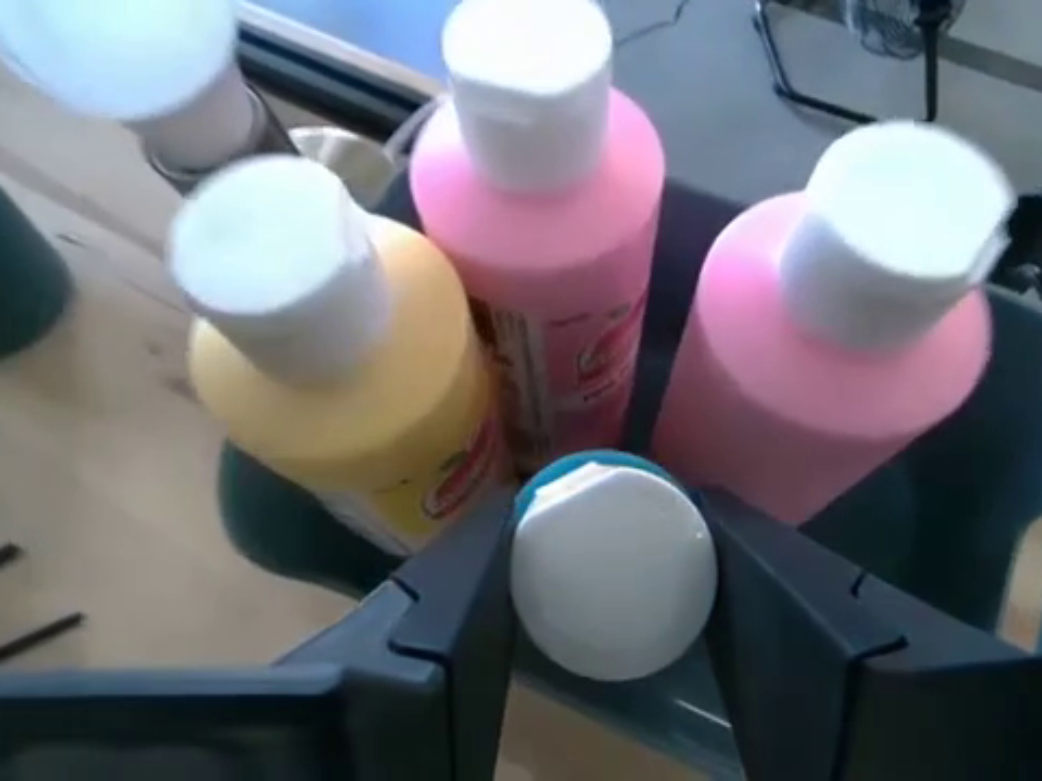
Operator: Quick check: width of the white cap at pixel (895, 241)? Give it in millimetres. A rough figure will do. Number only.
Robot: 26
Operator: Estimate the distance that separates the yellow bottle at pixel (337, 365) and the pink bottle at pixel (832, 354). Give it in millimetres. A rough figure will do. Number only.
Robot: 77
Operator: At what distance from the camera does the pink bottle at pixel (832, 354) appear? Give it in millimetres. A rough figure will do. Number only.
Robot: 111
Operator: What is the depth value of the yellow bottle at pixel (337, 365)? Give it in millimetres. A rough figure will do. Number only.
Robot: 107
